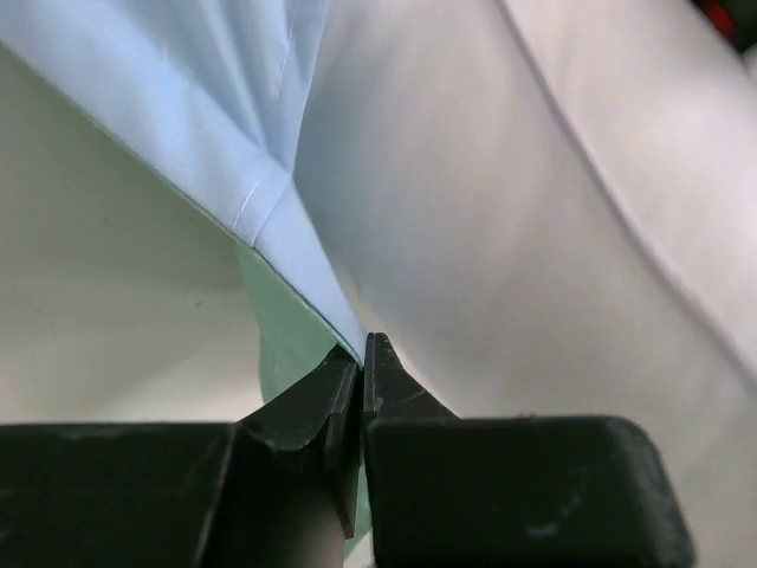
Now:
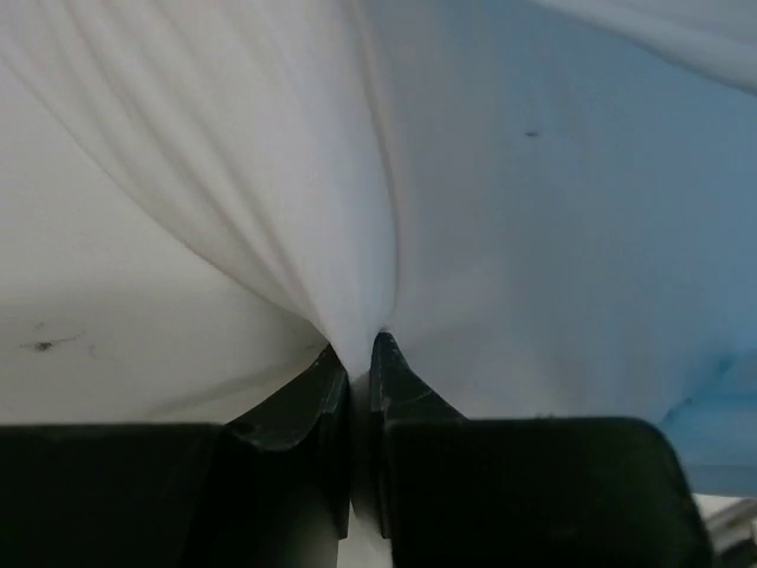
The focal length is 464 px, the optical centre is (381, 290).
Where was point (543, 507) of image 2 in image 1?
on the gripper
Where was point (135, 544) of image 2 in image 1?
on the gripper
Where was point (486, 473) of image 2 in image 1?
on the gripper
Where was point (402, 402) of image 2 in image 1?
on the gripper
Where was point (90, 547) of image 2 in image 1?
on the gripper
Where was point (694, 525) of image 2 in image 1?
on the gripper
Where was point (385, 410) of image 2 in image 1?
on the gripper
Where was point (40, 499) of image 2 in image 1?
on the gripper
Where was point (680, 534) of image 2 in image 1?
on the gripper
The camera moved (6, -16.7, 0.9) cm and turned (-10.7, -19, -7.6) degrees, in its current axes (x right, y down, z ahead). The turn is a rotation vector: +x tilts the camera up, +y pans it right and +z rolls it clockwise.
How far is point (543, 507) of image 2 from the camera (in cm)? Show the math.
Same point in image 1: it moves with the camera, so can't triangulate
Depth by eye ≈ 3.0 cm
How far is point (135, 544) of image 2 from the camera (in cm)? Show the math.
Same point in image 1: it moves with the camera, so can't triangulate
Depth by eye ≈ 2.9 cm
